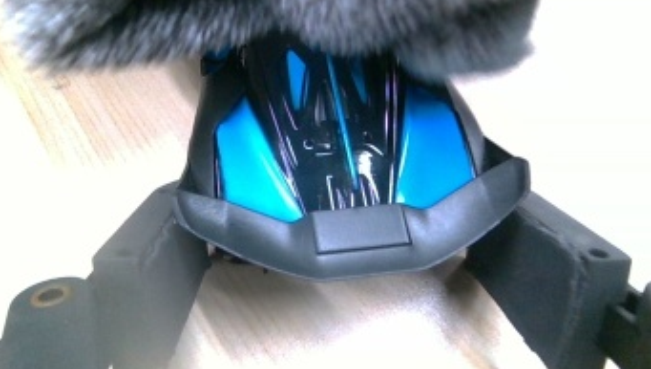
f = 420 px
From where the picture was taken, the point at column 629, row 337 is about 0.06 m away.
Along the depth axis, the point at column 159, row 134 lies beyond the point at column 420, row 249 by 0.06 m.
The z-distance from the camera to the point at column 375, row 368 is 0.09 m.
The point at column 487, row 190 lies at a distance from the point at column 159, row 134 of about 0.10 m.
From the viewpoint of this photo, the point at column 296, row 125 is 0.08 m away.
